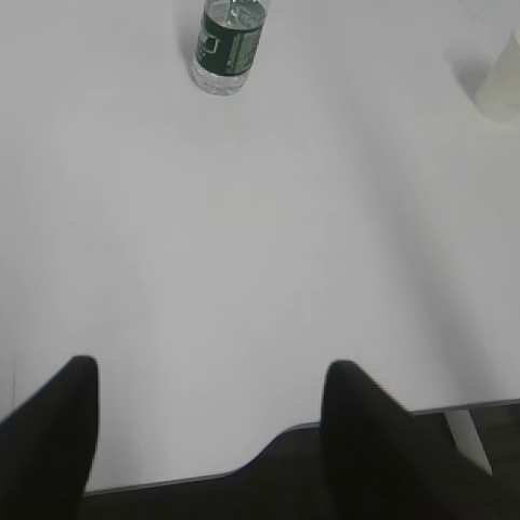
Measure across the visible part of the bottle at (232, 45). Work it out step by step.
Actual size ≈ 5.5 cm
Edges: (198, 38), (256, 50)
Size in the image = √((256 − 198)² + (50 − 38)²) = 59 px
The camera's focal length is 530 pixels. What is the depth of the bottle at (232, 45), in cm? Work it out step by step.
Distance from the camera = focal length × actual size / size in the image = 530 × 5.5 / 59 = 49.4 cm
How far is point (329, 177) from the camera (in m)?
0.505
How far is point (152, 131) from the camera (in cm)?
49.8
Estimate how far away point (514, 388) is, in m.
0.410
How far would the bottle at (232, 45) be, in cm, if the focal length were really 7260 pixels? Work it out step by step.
Distance from the camera = focal length × actual size / size in the image = 7260 × 5.5 / 59 = 676.8 cm
